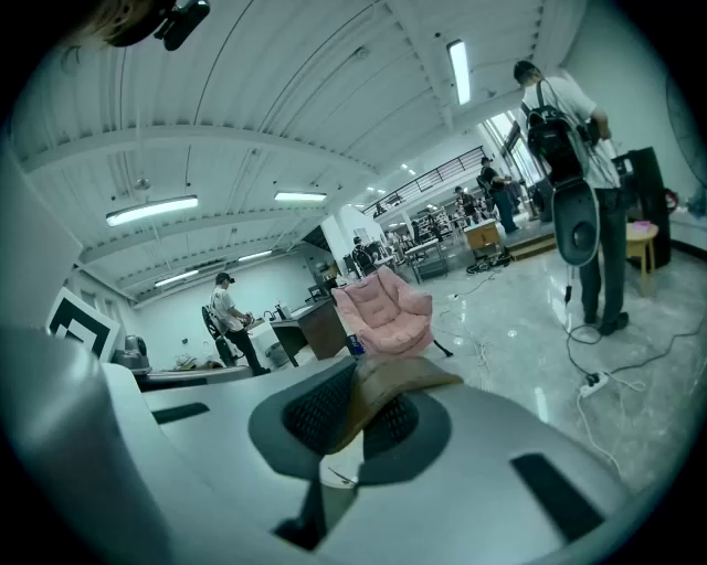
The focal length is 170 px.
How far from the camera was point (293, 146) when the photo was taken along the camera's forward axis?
5.626ft

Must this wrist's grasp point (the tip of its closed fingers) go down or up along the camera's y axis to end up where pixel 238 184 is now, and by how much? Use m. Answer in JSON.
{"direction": "up", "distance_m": 1.478}

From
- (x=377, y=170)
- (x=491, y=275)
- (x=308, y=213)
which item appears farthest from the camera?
(x=308, y=213)

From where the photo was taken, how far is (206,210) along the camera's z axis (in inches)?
82.92

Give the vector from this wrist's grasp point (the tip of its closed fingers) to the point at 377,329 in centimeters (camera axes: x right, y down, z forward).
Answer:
(18.6, 37.3, 125.5)

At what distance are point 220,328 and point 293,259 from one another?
3.832 m

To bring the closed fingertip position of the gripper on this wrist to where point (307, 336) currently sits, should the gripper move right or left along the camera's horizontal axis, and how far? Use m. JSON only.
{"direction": "left", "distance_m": 0.436}

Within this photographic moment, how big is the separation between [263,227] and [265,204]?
45.38 inches

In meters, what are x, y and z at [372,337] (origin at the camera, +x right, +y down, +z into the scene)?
(0.107, 0.369, 1.018)

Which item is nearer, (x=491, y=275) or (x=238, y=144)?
(x=238, y=144)

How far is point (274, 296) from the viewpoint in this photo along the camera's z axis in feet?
15.593

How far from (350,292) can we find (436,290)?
5.924ft

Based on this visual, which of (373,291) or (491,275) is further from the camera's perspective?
(491,275)

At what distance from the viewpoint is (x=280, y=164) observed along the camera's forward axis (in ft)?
6.870

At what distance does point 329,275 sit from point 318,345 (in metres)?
3.698

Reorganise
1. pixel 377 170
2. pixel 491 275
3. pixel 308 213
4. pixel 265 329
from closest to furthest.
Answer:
1. pixel 491 275
2. pixel 265 329
3. pixel 377 170
4. pixel 308 213

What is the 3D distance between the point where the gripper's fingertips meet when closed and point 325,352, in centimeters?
160.3

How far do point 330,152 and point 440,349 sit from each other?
3.016 meters

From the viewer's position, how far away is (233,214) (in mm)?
2672

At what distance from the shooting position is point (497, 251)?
2473mm

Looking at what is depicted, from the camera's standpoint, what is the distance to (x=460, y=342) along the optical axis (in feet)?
4.103

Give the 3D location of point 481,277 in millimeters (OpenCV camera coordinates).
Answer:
(1953, -20, 2253)

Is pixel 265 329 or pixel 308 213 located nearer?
pixel 265 329

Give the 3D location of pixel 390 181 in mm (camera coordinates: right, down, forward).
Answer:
(1088, -3070, 4771)

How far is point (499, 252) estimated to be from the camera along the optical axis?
2439 millimetres

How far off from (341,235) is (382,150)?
8.613 ft

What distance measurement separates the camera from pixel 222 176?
167.4 centimetres
